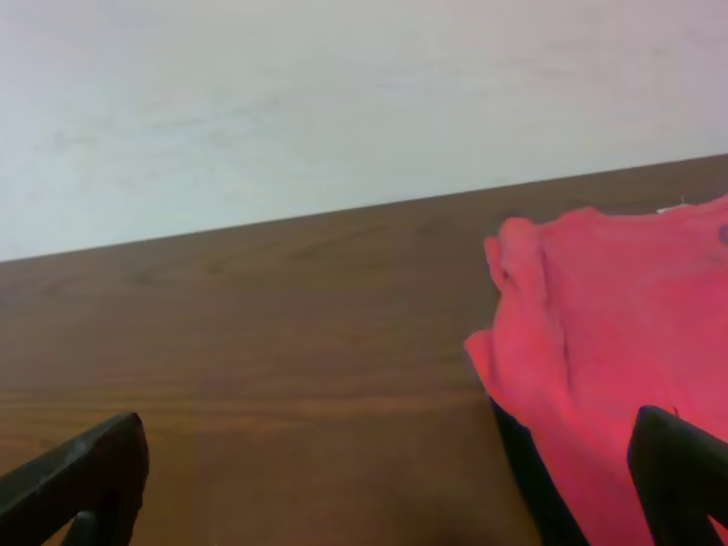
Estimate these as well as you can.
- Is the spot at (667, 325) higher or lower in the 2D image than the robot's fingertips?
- higher
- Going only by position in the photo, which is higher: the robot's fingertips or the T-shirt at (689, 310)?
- the T-shirt at (689, 310)
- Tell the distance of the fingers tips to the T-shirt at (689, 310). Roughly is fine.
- 0.34 m
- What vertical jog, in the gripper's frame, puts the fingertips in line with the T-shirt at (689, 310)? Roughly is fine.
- down: 0.10 m
